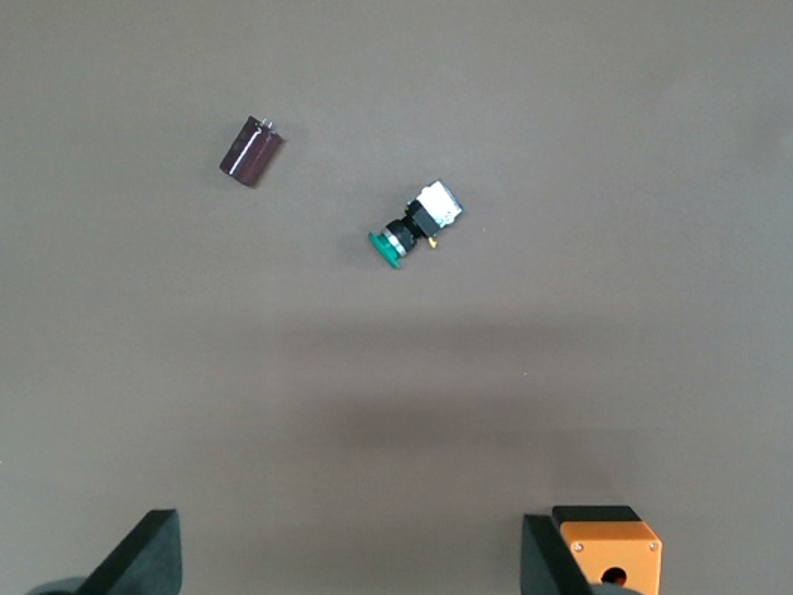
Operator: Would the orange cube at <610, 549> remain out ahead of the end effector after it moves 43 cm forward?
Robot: Nope.
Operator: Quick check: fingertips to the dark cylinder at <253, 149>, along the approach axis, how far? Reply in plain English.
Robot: Looking down the gripper's axis, the fingertips are behind the dark cylinder at <253, 149> by 33.8 cm.
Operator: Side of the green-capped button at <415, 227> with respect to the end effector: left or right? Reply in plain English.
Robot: To center on the green-capped button at <415, 227>, the arm must translate right.
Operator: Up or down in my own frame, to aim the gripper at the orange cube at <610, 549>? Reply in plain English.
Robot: For pointing at the orange cube at <610, 549>, the required vertical shift in the gripper's own frame is down.
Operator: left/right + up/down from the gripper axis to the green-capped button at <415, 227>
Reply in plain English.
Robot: To center the green-capped button at <415, 227> on the tool axis, the gripper moves 3.1 cm right and 9.4 cm up.
